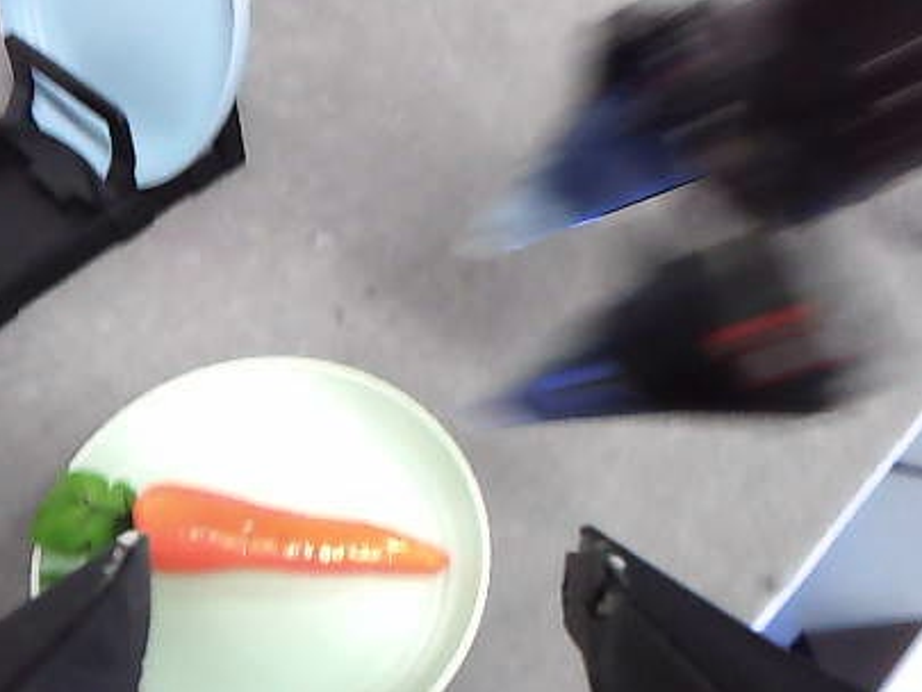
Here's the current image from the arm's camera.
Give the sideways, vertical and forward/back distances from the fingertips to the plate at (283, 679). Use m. left 0.034, down 0.213 and forward 0.253
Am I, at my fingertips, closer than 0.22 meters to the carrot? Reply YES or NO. NO
